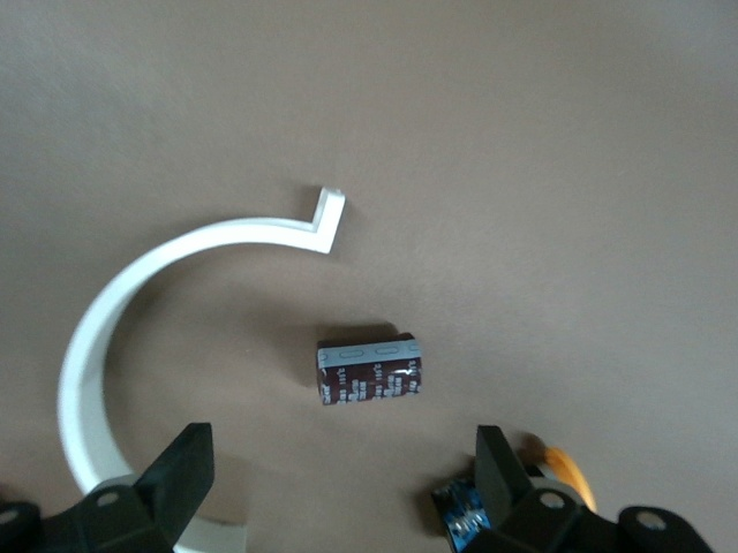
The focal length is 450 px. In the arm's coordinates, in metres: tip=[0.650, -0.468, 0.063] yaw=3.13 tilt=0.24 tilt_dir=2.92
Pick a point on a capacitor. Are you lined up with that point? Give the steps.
Capacitor: pixel (369, 371)
Going straight down, the gripper lands at: (329, 408)
Gap right in the picture ≈ 0.018 m
Gap up in the picture ≈ 0.017 m
Picture right, in the arm's axes = (cos(yaw), sin(yaw)) = (cos(3.13), sin(3.13)) = (-1.000, 0.012)
Picture up, in the arm's axes = (-sin(yaw), cos(yaw)) = (-0.012, -1.000)
Move = gap right × picture right + gap up × picture up = 0.018 × (-1.000, 0.012) + 0.017 × (-0.012, -1.000) = (-0.018, -0.017) m
Target = tip + move = (0.650, -0.468) + (-0.018, -0.017) = (0.632, -0.485) m
Distance to move = √((-0.018)² + (-0.017)²) = 0.025 m
Lined up (within 0.02 m)? 0.025 ≥ 0.02, so no
